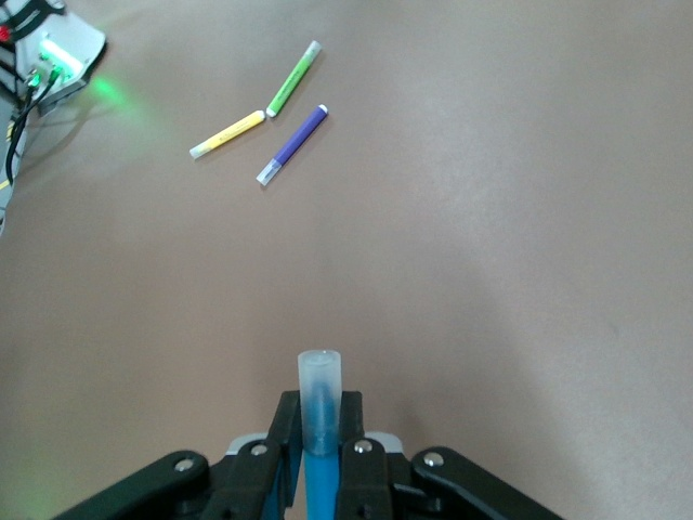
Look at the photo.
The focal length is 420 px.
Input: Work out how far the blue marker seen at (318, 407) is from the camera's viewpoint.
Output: The camera is 151 mm from the blue marker seen at (318, 407).
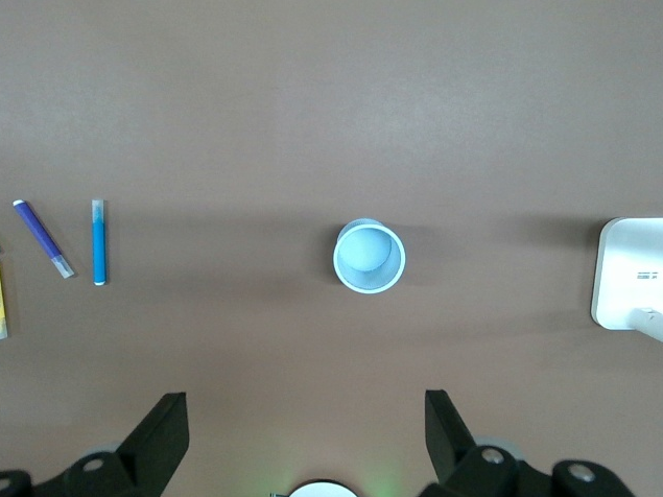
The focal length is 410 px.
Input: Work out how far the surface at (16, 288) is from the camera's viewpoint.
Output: The camera is 635 mm from the surface at (16, 288).
